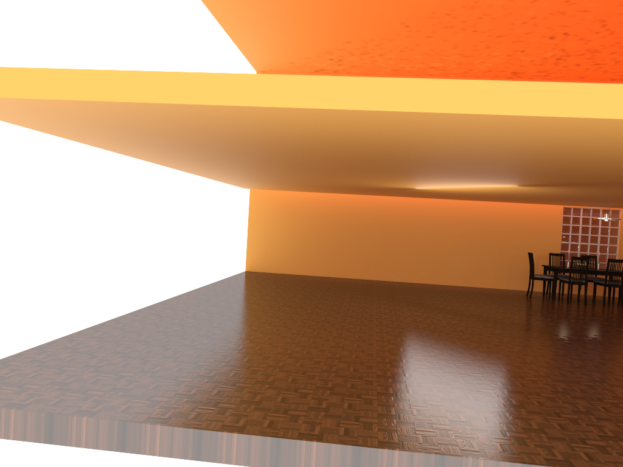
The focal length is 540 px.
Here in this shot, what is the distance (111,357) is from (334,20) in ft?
20.0

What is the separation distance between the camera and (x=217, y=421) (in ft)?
9.82

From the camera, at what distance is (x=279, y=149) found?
4450 mm

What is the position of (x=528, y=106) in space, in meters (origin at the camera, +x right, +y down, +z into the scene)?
(1.06, -0.62, 2.64)

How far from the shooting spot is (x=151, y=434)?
9.48ft

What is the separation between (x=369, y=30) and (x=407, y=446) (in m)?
7.14

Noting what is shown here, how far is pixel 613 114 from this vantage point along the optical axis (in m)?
2.59

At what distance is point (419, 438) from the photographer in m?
2.91

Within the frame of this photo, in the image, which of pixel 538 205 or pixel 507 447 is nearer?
pixel 507 447

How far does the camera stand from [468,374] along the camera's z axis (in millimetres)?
4252

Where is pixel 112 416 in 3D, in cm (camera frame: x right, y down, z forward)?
(-110, 101, 297)

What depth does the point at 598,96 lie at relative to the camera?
260cm

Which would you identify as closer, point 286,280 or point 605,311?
point 605,311

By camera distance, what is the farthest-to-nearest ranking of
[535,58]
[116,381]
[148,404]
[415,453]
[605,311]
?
[535,58], [605,311], [116,381], [148,404], [415,453]

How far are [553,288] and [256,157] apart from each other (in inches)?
259

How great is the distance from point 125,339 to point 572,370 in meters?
3.87

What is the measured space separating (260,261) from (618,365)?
7584mm

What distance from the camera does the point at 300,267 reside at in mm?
11264

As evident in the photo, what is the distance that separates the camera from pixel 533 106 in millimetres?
2636

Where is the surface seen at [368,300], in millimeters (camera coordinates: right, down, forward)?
(859, 1005, 8064)

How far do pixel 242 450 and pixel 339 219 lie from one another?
8.50 meters

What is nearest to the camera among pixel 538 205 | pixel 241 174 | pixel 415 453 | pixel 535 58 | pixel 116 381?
pixel 415 453

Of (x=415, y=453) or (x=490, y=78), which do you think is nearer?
(x=415, y=453)
